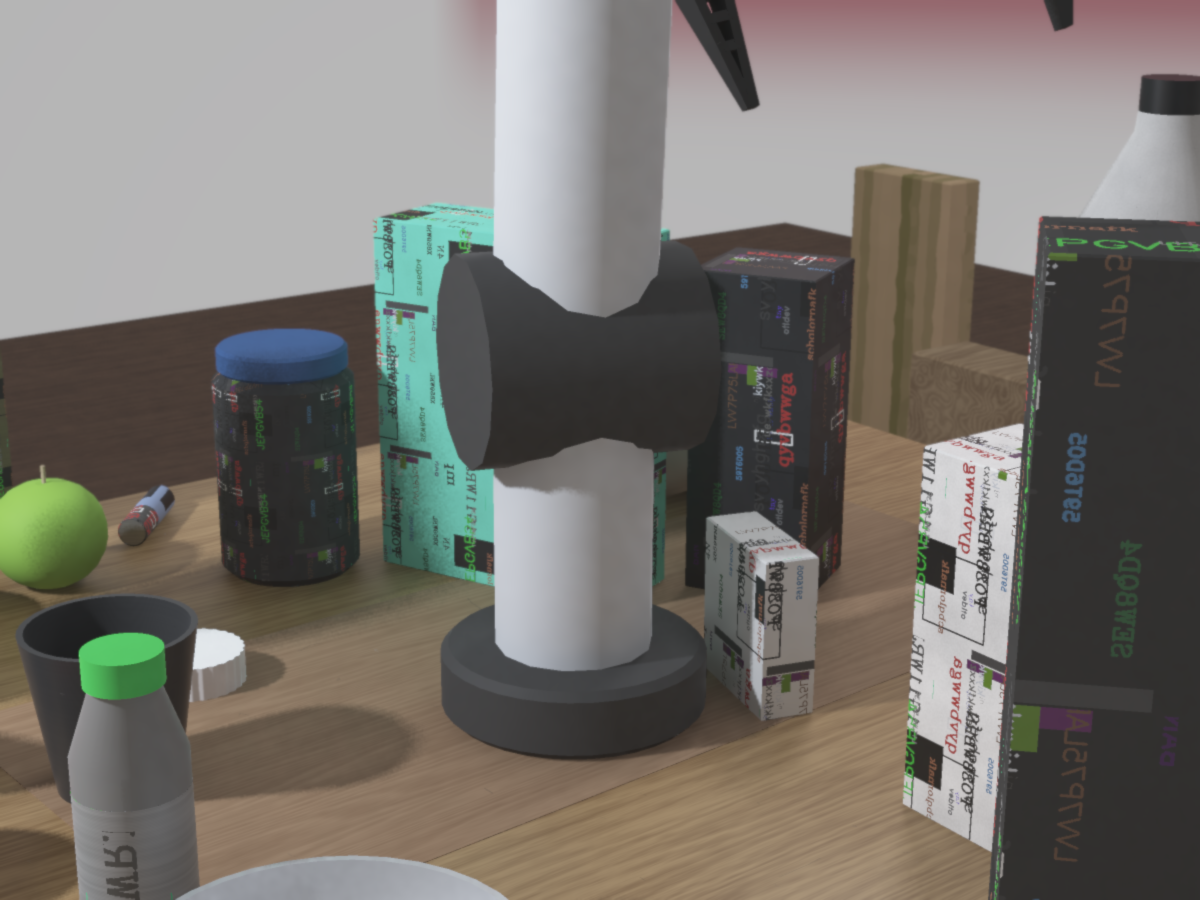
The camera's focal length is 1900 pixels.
How far away from the viewer does the jar near (286, 457) sit?
Looks like 107.9 cm.

How far away from the viewer does pixel (218, 648) sit?
Looks like 97.7 cm.

How far away from the viewer does the battery near (146, 516) sit?
Looks like 117.8 cm.

How far away from the viewer does the box near (760, 614) sit?
Looks like 92.5 cm.

How far away from the viewer does pixel (407, 542) sit?
Looks like 113.4 cm.

How far away from the viewer does the bottle near (131, 777) sit?
Looks like 67.9 cm.

Ranking pixel (294, 556) and pixel (460, 703) by distance from the camera, which comes out farther?
Looks like pixel (294, 556).

